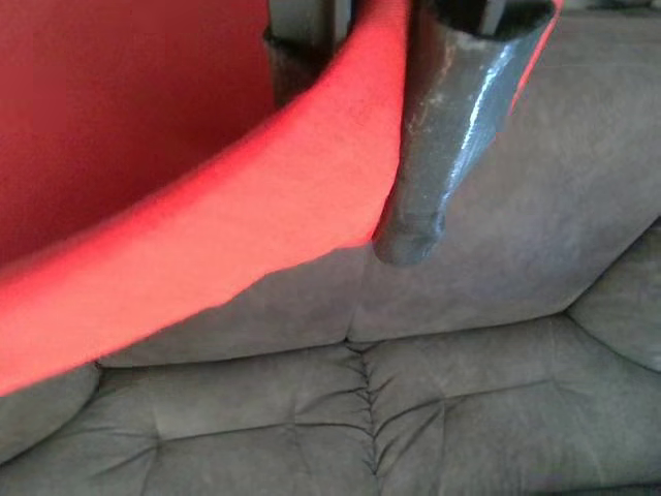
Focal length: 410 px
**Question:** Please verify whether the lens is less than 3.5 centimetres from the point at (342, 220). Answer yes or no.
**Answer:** no

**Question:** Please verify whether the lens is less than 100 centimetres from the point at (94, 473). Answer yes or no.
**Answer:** yes

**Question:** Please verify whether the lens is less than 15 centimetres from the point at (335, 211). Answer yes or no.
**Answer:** yes

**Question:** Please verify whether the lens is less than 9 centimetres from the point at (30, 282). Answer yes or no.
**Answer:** yes

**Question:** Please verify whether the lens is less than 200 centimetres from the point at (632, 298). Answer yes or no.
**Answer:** yes

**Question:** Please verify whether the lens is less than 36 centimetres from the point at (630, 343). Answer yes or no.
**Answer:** no

